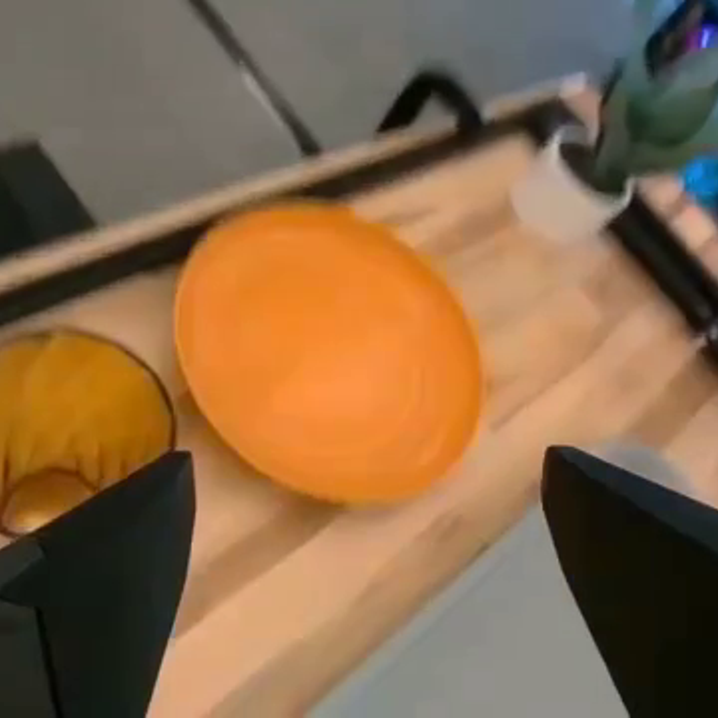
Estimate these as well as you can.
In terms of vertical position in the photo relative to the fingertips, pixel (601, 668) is further down.
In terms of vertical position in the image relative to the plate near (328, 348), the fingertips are further down.
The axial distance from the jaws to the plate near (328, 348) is 39.0 cm.
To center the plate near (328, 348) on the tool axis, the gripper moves 0.4 cm right and 10.6 cm down.
